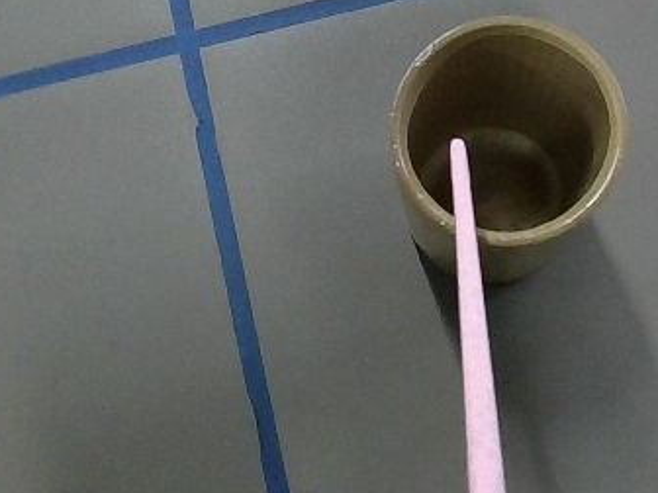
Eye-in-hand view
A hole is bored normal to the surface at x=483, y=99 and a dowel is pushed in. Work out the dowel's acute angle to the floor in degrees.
~2°.
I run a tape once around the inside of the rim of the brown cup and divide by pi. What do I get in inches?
~2.9 in.
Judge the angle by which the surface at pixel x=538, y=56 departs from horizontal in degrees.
~88°.
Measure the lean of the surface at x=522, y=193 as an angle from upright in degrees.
~83°.
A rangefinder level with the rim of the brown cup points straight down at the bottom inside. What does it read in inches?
~4.9 in.
